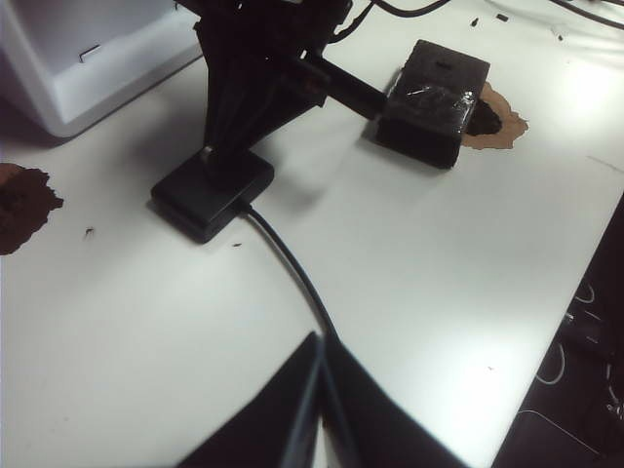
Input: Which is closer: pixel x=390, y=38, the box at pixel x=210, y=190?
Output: the box at pixel x=210, y=190
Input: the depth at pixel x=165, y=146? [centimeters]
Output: 35.3 cm
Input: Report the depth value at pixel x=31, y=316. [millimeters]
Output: 278 mm
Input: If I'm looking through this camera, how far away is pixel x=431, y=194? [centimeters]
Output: 34.5 cm
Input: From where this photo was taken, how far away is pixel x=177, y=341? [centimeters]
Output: 27.5 cm
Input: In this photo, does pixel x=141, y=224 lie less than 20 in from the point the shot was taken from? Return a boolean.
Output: true
